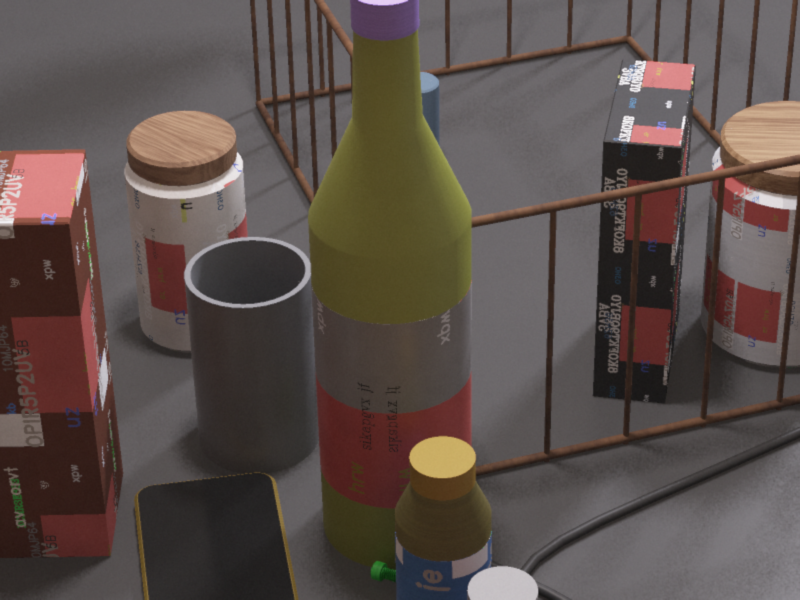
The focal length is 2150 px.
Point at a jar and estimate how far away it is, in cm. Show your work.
Position in the image: (179, 210)
Edge pixels: (131, 235), (246, 227)
Size in pixels = √((246 - 131)² + (235 - 227)²) = 115 px
Real size ≈ 6.4 cm
Distance = focal length · real size / size in pixels = 2150 · 6.4 / 115 = 119.7 cm
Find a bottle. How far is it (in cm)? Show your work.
Position in the image: (387, 290)
Edge pixels: (311, 285), (471, 285)
Size in pixels = 471 - 311 = 160 px
Real size ≈ 7.5 cm
Distance = focal length · real size / size in pixels = 2150 · 7.5 / 160 = 100.8 cm
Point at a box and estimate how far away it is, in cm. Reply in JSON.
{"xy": [631, 161], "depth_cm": 109.5}
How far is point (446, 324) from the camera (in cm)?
99.7
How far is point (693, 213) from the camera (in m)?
1.338
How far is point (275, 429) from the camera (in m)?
1.120
